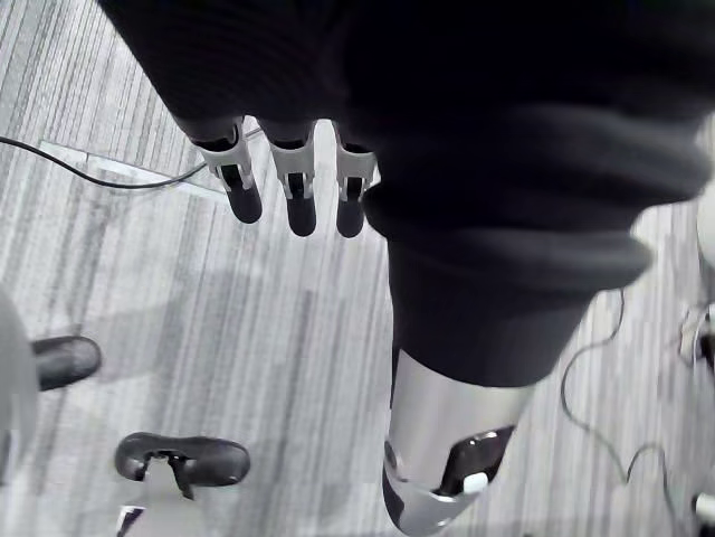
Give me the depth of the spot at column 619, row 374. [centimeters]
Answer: 103.7
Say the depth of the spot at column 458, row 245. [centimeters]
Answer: 6.3
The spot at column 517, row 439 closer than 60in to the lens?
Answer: Yes.
